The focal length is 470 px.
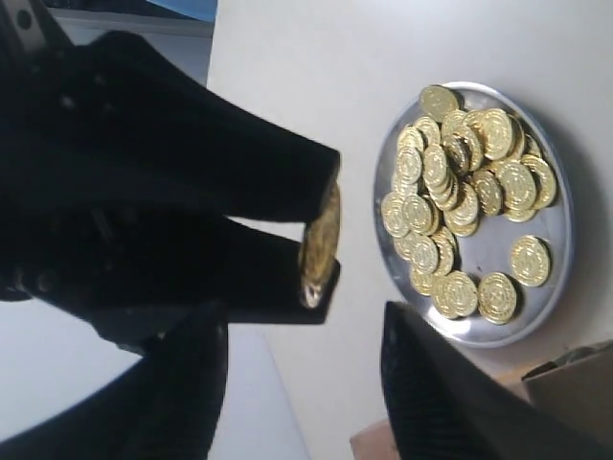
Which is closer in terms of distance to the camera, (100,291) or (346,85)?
(100,291)

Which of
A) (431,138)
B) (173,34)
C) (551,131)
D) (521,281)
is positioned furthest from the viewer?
(173,34)

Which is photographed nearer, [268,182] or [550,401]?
[268,182]

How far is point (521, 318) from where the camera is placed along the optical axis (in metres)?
0.332

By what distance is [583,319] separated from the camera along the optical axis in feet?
0.973

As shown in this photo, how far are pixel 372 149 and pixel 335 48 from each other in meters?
0.129

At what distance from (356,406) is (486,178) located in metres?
0.333

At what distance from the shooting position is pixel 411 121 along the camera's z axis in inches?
16.14

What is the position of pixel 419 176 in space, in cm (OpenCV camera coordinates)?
(9.8, -2.7, 40.4)

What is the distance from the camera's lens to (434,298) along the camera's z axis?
1.331 feet

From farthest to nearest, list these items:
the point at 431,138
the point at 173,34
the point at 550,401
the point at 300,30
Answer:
the point at 173,34 > the point at 300,30 > the point at 431,138 > the point at 550,401

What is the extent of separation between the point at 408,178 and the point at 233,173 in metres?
0.311

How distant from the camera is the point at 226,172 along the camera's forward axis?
0.126 metres

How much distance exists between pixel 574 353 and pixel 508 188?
0.417 ft

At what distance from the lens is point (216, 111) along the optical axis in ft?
0.426

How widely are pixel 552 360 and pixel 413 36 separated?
28.7cm

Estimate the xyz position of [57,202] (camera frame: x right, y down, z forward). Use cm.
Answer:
(-6.7, -0.2, 12.8)

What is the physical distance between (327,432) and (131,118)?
23.42 inches

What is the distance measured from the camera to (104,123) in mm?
122

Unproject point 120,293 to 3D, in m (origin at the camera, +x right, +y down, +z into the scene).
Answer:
(-0.061, 0.028, 0.158)

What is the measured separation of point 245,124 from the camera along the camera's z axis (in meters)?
0.131

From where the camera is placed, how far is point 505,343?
33.4 centimetres

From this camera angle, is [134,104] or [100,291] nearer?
[134,104]
